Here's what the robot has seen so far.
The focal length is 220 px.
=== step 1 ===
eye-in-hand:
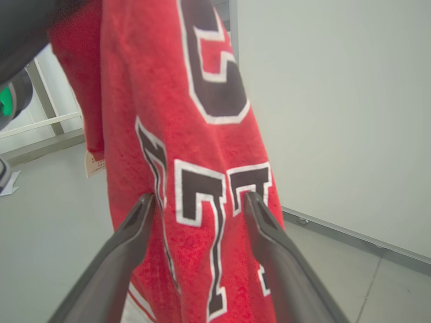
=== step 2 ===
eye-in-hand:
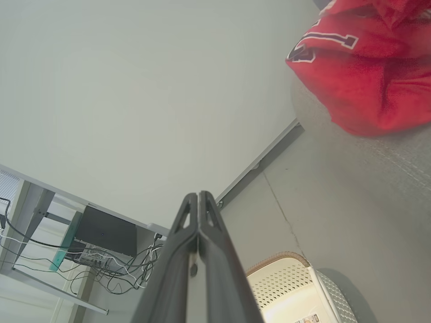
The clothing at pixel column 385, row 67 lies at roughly 21.5cm from the camera.
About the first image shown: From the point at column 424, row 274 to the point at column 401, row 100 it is 53.6cm.
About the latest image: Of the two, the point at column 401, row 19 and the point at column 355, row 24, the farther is the point at column 355, row 24.
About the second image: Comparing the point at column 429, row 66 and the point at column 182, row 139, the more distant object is the point at column 182, row 139.
